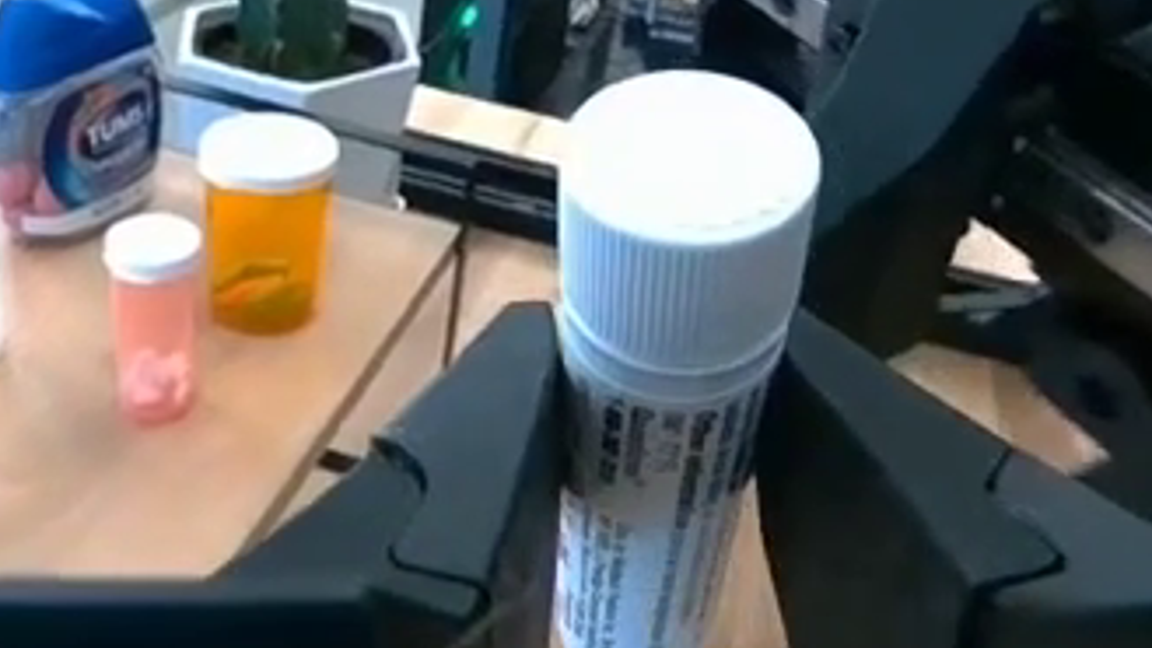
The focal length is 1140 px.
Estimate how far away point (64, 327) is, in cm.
38.1
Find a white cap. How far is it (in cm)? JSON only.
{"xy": [688, 225], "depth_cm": 8.1}
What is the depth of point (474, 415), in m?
0.080
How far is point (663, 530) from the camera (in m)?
0.101
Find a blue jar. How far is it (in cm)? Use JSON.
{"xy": [71, 99], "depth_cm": 39.8}
